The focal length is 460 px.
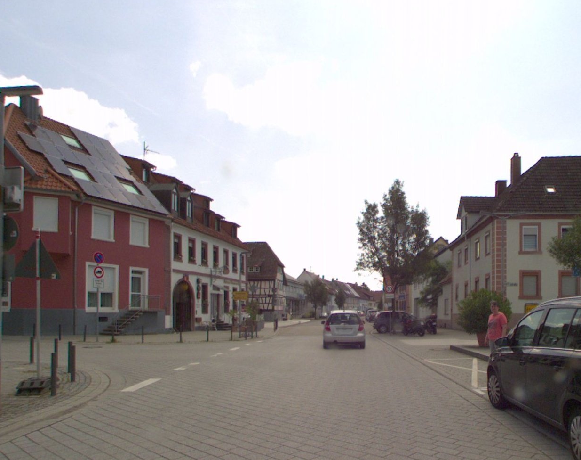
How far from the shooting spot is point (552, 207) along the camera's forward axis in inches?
1008

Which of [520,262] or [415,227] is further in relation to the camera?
[415,227]

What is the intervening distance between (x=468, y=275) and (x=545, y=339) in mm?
29548

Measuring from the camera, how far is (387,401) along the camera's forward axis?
22.9ft

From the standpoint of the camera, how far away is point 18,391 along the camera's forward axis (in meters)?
8.71

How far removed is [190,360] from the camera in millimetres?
14255

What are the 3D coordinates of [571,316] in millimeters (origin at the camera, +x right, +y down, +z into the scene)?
(2838, 833, 4171)

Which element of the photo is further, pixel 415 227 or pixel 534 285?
pixel 415 227

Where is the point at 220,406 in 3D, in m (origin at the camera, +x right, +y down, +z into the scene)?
(-1.11, 2.78, 7.24)

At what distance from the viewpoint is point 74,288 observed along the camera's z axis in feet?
88.2

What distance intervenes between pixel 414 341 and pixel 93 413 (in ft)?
54.5

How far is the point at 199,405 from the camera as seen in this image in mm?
7354

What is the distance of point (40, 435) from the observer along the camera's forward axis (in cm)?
605

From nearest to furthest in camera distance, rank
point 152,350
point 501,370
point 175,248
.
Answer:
1. point 501,370
2. point 152,350
3. point 175,248

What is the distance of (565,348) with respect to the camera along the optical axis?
4.06m

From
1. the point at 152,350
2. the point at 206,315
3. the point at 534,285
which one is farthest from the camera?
the point at 206,315

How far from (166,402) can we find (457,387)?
17.2 feet

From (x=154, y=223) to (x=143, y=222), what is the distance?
0.91 m

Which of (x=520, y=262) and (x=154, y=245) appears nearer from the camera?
(x=520, y=262)

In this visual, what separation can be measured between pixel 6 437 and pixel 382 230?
2712 cm

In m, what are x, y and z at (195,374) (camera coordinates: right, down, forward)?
(-2.23, 3.44, 11.02)

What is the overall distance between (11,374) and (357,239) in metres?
23.3

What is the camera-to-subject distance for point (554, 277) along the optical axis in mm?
24707
